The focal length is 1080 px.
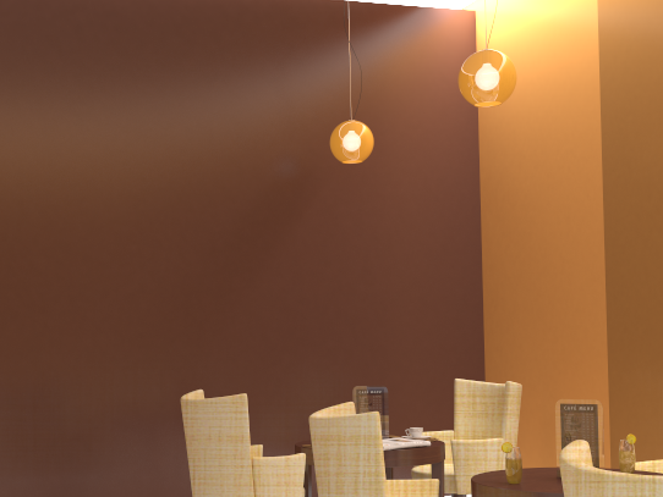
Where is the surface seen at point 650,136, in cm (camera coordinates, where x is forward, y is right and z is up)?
(667, 187, 65)

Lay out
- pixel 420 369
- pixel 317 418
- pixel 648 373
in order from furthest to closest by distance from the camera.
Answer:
pixel 420 369 > pixel 648 373 > pixel 317 418

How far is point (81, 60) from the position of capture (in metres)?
7.16

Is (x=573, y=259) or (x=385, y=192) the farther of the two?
(x=385, y=192)

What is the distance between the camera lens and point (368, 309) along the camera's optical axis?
8053 millimetres

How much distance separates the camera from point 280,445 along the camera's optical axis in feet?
25.1

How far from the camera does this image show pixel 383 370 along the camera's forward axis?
806 centimetres

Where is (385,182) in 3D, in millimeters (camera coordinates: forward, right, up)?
(8195, 398, 486)

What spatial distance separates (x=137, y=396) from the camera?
717 centimetres

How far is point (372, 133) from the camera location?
26.9 feet

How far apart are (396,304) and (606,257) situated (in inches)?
67.0

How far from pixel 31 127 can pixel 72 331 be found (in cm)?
135

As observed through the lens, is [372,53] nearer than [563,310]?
No

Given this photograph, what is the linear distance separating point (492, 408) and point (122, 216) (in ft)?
9.00

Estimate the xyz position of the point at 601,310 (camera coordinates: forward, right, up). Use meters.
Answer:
(7.06, 1.70, -0.40)

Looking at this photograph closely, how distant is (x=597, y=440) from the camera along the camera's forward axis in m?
4.61

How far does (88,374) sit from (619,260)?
11.3 feet

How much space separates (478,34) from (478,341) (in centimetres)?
234

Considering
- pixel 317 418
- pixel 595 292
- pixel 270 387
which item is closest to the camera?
pixel 317 418

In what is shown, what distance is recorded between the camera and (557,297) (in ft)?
24.7

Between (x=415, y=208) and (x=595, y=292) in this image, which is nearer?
(x=595, y=292)

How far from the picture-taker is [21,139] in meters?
6.86

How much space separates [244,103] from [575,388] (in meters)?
3.01
